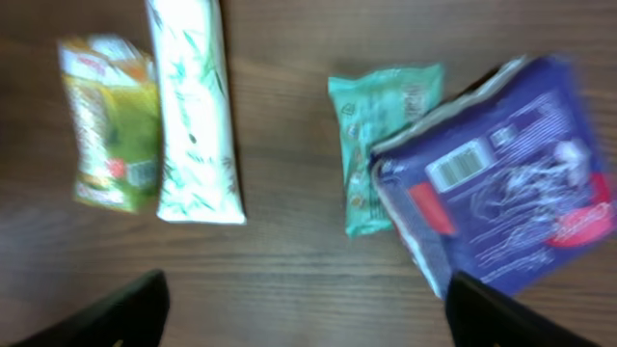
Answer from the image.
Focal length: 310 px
Prompt: Which horizontal side of the packet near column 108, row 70 does the robot's hand occupy in the photo?
Response: right

Prompt: Compared with the packet, is the barcode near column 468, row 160 on the right or the left in the picture?
Response: right

Prompt: Which way, up or down in the image, would the packet have to slide to end up at the barcode?
Response: down

Prompt: Is the gripper's fingertip position past the packet after moving 7 centimetres forward?
Response: nope

